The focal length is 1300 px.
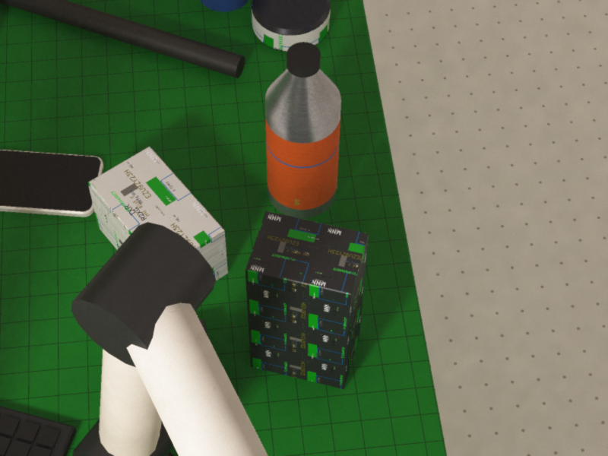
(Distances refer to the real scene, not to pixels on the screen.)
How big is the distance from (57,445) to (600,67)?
4.591 ft

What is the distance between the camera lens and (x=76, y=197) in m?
1.286

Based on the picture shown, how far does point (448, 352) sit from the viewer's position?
192.1 centimetres

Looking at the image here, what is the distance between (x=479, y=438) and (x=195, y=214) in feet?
2.631

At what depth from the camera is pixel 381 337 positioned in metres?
1.210

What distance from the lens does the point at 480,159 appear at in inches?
83.49

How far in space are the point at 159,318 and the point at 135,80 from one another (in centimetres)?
66.9

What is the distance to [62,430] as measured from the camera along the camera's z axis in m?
1.140

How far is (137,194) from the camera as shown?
120.6 cm

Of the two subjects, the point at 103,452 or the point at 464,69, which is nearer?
the point at 103,452

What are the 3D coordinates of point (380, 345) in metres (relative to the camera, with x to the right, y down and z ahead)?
(0.071, 0.109, 1.205)

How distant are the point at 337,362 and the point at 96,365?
226mm

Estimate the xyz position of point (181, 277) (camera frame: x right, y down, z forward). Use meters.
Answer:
(-0.072, 0.029, 0.764)

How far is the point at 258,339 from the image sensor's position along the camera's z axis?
3.750 ft

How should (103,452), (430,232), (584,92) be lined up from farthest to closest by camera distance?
(584,92) > (430,232) > (103,452)

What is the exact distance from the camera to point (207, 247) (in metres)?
1.186

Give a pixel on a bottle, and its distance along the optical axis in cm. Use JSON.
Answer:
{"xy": [302, 135], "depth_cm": 117.3}

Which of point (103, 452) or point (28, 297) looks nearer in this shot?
point (103, 452)
